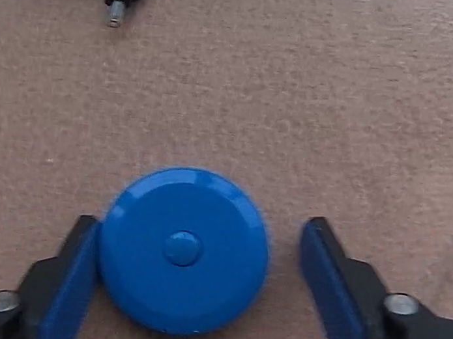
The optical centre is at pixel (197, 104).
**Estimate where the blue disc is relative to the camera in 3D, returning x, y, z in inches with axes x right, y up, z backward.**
(-0.2, -1.3, -4.2)

